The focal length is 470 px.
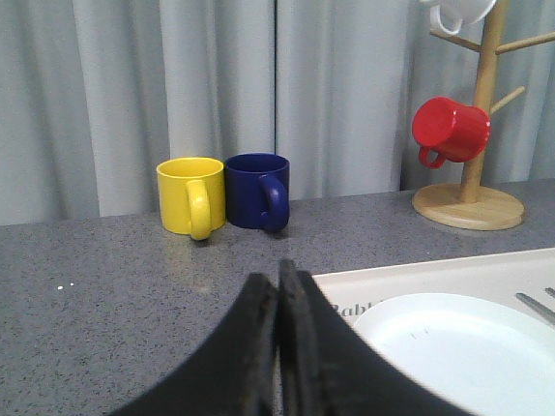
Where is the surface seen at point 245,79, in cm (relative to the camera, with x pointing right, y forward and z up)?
(-4.5, 65.1, 17.7)

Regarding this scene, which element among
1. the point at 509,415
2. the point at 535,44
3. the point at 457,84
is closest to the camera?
the point at 509,415

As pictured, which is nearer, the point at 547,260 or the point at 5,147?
the point at 547,260

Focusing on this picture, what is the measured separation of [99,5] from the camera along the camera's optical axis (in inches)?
23.01

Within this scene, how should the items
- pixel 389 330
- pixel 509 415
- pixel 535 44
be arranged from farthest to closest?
1. pixel 535 44
2. pixel 389 330
3. pixel 509 415

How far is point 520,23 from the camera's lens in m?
0.703

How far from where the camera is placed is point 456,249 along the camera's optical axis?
579mm

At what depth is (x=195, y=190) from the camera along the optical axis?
1.905 feet

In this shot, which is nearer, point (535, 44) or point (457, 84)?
point (535, 44)

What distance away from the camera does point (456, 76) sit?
716 millimetres

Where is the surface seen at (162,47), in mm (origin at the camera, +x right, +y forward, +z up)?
(-149, 616, 209)

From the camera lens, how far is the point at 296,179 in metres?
0.720

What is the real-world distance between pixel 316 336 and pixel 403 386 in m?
0.019

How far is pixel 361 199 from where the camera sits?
73.2 centimetres

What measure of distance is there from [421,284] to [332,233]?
154mm

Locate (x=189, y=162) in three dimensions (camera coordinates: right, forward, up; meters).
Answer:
(-0.125, 0.667, 0.065)

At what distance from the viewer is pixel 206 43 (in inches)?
25.03

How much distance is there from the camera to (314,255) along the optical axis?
1.860ft

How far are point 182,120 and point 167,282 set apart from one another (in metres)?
0.244

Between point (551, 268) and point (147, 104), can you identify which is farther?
point (147, 104)

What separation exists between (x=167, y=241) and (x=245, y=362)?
549 mm

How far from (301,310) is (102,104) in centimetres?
59.8

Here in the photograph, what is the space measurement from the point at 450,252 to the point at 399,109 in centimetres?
24.1
